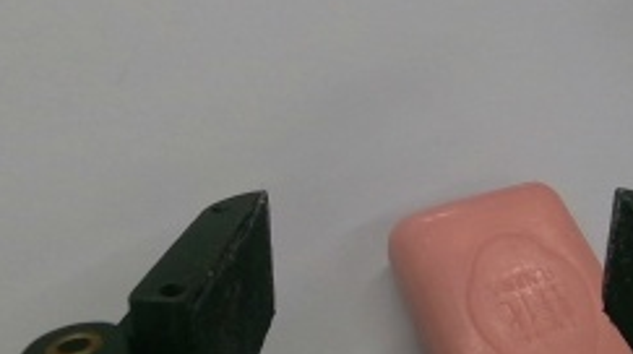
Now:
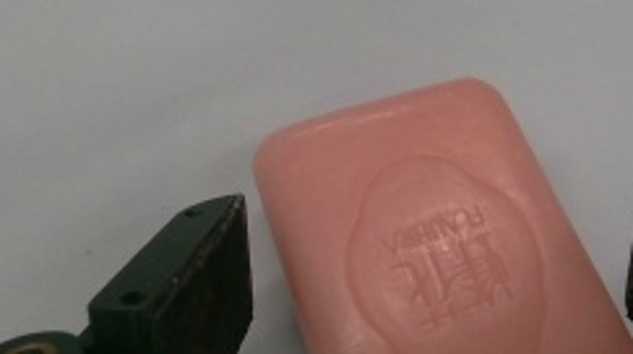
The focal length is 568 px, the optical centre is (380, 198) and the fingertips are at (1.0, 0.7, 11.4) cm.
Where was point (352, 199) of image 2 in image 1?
[466, 260]
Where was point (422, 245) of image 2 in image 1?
[515, 291]
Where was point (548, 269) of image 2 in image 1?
[598, 308]
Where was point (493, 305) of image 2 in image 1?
[564, 330]
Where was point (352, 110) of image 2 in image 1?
[459, 202]
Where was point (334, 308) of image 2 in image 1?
[460, 330]
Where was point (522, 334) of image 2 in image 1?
[584, 348]
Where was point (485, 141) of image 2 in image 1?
[550, 224]
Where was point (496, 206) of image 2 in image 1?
[561, 267]
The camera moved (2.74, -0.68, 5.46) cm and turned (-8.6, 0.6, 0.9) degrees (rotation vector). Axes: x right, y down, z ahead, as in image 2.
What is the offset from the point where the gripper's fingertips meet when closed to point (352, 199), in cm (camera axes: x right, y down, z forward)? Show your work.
In image 1: (466, 260)
Lens distortion: small
Corrected for the turn = (466, 260) rotated by (8.6, -0.6, -0.9) degrees = (460, 173)
Shift in x = 460 − 352 = 108 px
Pixels from centre = 460 − 380 = 80 px
Depth = (focal length × move right − pixels from centre × move ahead) ÷ shift = (568 × 2.74 − 80 × 5.46) ÷ 108 = (1556.32 − 436.8) ÷ 108 = 1119.52 ÷ 108 = 10.4 cm
Right of the camera = (x − centre x) × depth ÷ focal length = (352 − 380) × 10.4 ÷ 568 = -0.5 cm
Down from the camera = (y − centre y) × depth ÷ focal length = (199 − 198) × 10.4 ÷ 568 = 0.0 cm
Offset = (right, down, depth) − fingertips = (-0.5, 0.0, 10.4) − (1.0, 0.7, 11.4) = (-1.5, -0.7, -1.0) cm
If I closed now, would that point be between the fingertips? yes
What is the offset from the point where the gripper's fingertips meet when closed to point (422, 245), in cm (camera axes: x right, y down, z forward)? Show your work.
In image 1: (515, 291)
Lens distortion: small
Corrected for the turn = (515, 291) rotated by (8.6, -0.6, -0.9) degrees = (508, 203)
Shift in x = 508 − 422 = 86 px
Pixels from centre = 508 − 380 = 128 px
Depth = (focal length × move right − pixels from centre × move ahead) ÷ shift = (568 × 2.74 − 128 × 5.46) ÷ 86 = (1556.32 − 698.88) ÷ 86 = 857.44 ÷ 86 = 10.0 cm
Right of the camera = (x − centre x) × depth ÷ focal length = (422 − 380) × 10.0 ÷ 568 = 0.7 cm
Down from the camera = (y − centre y) × depth ÷ focal length = (245 − 198) × 10.0 ÷ 568 = 0.8 cm
Offset = (right, down, depth) − fingertips = (0.7, 0.8, 10.0) − (1.0, 0.7, 11.4) = (-0.3, 0.1, -1.4) cm
If I closed now, would that point be between the fingertips? yes
